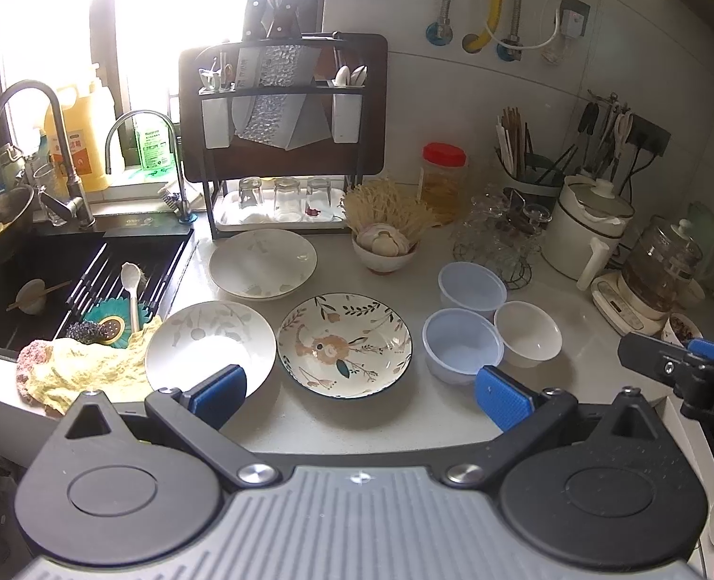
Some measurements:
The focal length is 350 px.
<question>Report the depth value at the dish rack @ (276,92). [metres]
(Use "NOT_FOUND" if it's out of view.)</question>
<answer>0.50 m</answer>
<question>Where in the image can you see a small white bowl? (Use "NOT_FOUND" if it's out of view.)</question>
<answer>(529,331)</answer>
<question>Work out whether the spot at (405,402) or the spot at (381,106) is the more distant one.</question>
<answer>the spot at (381,106)</answer>
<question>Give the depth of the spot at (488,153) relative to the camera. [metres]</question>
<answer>0.75 m</answer>
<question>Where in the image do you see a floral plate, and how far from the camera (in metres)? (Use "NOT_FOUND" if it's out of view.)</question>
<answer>(344,344), 0.50 m</answer>
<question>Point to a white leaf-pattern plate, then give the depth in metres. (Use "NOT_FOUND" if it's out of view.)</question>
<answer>(207,342), 0.48 m</answer>
